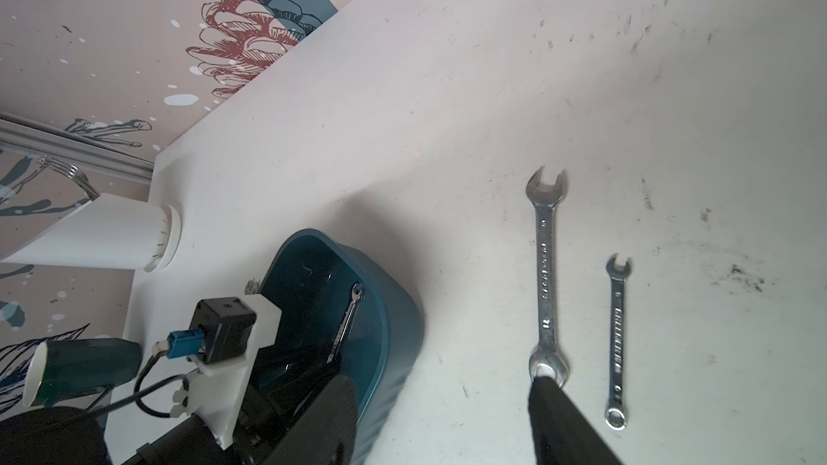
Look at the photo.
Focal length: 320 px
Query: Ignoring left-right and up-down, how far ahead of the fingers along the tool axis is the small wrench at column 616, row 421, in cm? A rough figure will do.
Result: 6 cm.
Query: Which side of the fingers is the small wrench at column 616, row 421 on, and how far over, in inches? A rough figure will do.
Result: Right 4 in.
